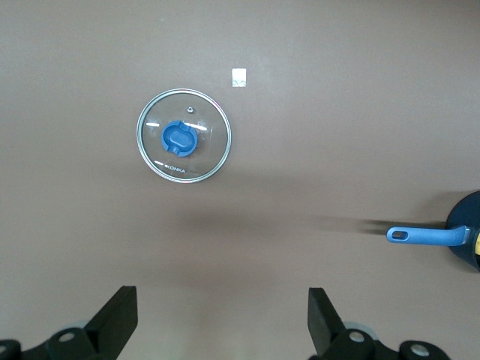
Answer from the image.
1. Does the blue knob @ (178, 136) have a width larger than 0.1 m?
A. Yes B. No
B
